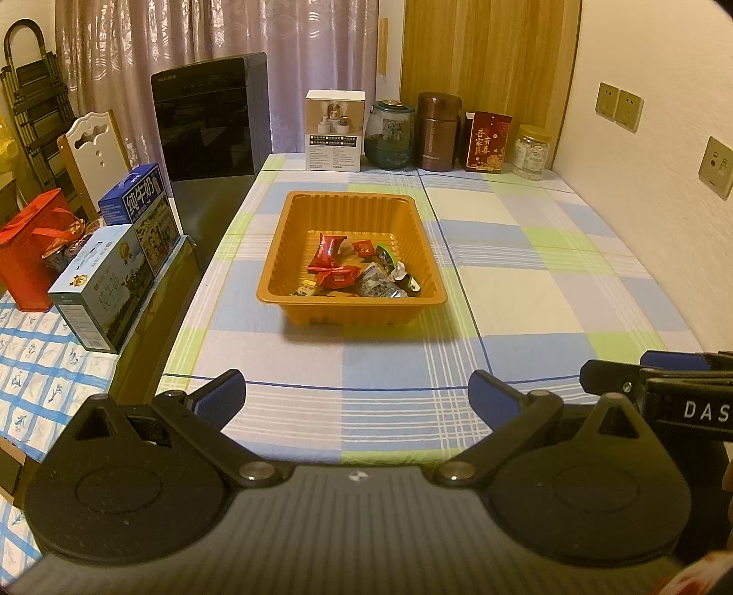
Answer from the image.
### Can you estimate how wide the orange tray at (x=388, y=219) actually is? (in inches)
I'd estimate 8.4 in.

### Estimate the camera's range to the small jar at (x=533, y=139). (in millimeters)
Maybe 765 mm.

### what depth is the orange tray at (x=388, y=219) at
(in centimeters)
58.3 cm from the camera.

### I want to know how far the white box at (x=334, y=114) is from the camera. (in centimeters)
Approximately 69.7 cm.

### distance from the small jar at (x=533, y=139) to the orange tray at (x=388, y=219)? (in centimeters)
roughly 53.3 cm

